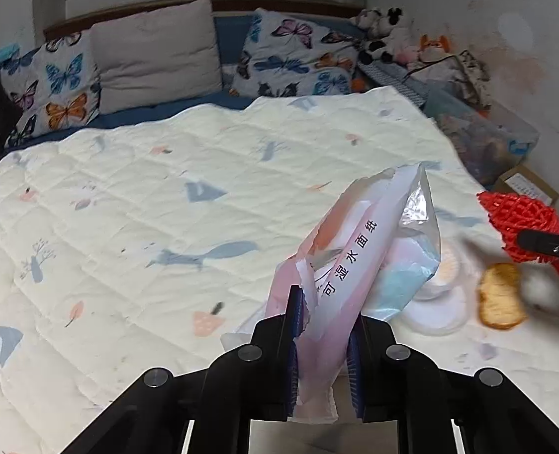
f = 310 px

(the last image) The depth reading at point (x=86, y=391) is 7.0 inches.
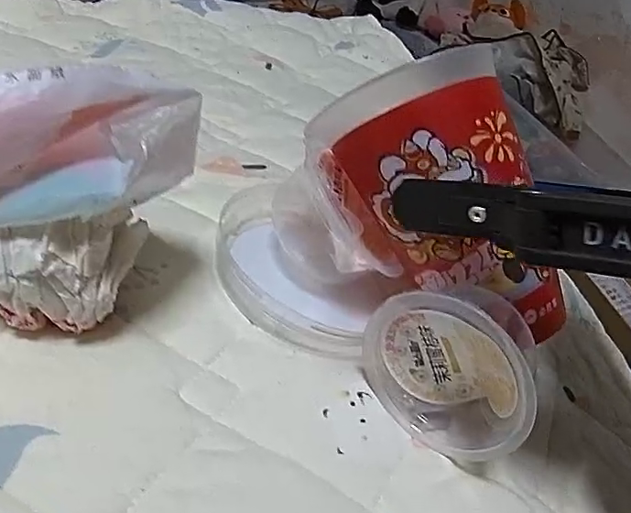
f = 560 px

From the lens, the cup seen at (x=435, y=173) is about 8.0 inches away.
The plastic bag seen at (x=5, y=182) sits 5.7 inches from the camera.
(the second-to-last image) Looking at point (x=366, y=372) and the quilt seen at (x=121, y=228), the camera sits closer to point (x=366, y=372).
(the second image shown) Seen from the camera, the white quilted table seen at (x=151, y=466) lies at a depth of 6.3 inches.
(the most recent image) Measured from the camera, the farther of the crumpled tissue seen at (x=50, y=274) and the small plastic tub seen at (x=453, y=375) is the small plastic tub.
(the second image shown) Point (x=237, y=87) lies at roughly 16.1 inches from the camera.
